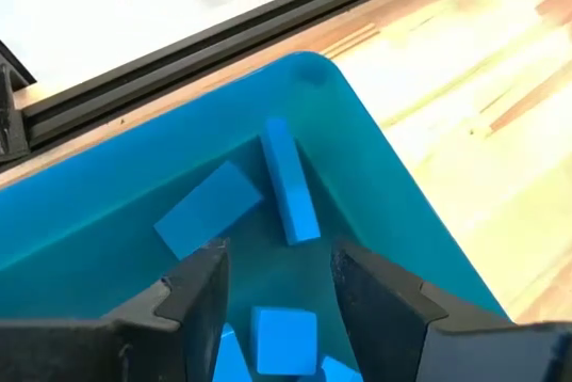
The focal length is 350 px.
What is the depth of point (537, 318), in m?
0.228
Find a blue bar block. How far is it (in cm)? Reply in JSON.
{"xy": [225, 195], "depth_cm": 20.1}
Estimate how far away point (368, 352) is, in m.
0.082
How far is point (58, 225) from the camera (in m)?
0.192
